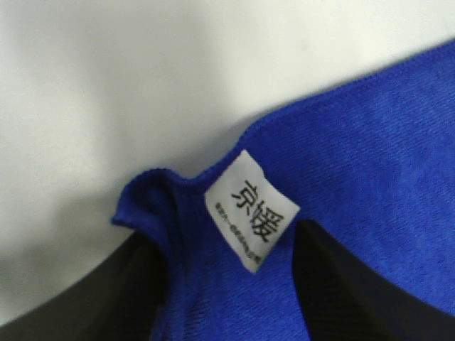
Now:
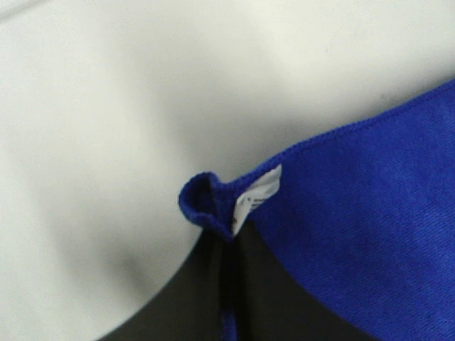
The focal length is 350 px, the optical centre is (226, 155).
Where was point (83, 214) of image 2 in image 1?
out of view
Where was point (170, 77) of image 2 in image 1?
out of view
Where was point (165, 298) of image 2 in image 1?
on the gripper
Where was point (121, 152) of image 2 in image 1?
out of view
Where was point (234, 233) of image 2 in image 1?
on the gripper
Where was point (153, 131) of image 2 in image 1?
out of view
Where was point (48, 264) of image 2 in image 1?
out of view
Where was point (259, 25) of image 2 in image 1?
out of view
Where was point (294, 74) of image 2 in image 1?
out of view
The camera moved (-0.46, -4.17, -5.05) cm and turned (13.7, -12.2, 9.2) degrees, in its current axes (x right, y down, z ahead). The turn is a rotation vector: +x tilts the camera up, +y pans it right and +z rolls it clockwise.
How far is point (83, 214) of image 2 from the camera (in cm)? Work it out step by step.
Match in image 1: out of view, so can't triangulate
Estimated depth ≈ 17.2 cm
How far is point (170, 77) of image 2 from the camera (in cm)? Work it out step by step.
Match in image 1: out of view, so can't triangulate
Estimated depth ≈ 18.2 cm
